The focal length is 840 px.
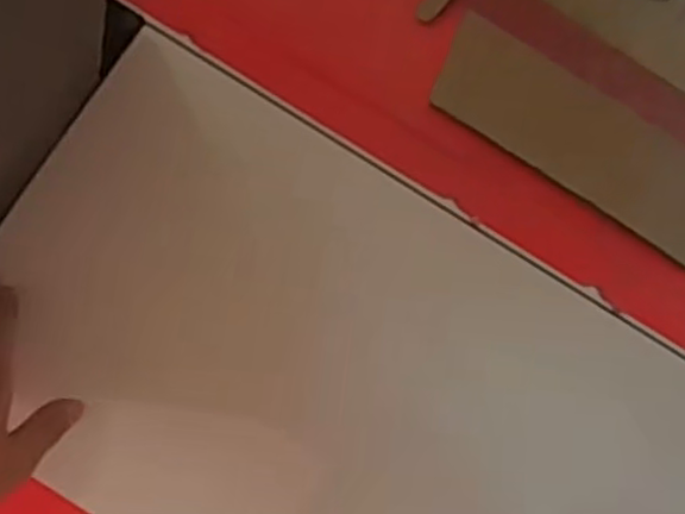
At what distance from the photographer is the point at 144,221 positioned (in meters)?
0.589

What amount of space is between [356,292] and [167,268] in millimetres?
129

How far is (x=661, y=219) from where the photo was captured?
554mm

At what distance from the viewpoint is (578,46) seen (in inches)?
22.69

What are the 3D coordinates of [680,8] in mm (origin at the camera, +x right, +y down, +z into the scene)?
(243, -177, 595)

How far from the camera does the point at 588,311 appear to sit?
54.9cm

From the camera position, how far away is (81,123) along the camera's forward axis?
580 mm

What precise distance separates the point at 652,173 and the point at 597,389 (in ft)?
0.494

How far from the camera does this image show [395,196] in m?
0.581

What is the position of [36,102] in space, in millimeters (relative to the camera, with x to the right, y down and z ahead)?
(-180, -90, 531)

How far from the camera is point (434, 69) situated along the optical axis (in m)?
0.587

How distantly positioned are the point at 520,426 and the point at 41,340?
323 mm

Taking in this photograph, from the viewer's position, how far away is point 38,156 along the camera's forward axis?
568mm

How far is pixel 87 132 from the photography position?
1.905ft

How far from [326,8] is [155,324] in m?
0.247

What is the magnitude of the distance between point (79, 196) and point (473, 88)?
0.893ft

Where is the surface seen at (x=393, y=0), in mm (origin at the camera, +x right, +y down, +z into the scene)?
(37, -177, 599)

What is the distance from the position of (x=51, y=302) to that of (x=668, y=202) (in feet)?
1.357
